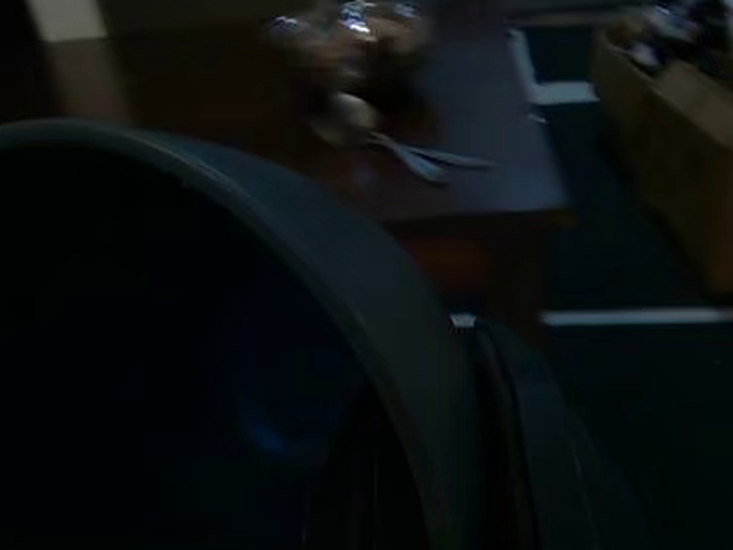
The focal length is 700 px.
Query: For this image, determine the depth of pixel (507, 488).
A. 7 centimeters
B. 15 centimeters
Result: A
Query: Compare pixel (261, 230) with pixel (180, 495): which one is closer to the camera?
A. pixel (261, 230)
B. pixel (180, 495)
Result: A
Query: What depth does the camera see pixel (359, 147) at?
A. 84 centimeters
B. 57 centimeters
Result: B
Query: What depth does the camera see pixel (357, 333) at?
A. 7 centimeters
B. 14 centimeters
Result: A
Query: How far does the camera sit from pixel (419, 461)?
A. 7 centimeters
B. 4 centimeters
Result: A
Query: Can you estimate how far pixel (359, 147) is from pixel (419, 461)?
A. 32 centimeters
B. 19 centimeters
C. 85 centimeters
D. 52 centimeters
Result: D
